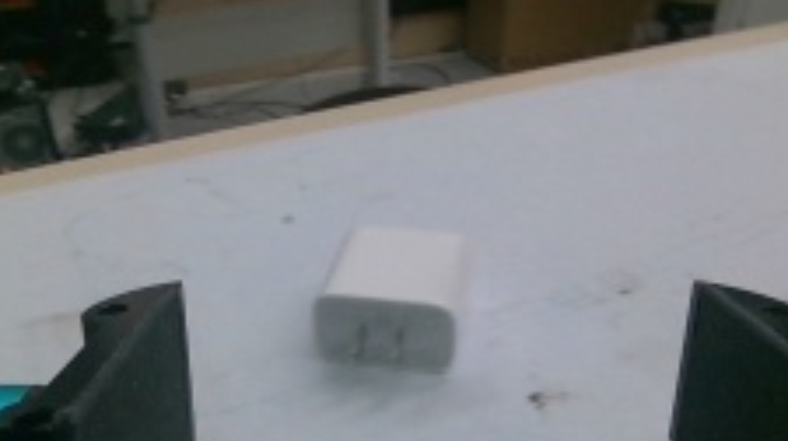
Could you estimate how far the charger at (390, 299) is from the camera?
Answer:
approx. 0.244 m
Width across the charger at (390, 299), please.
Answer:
approx. 0.045 m
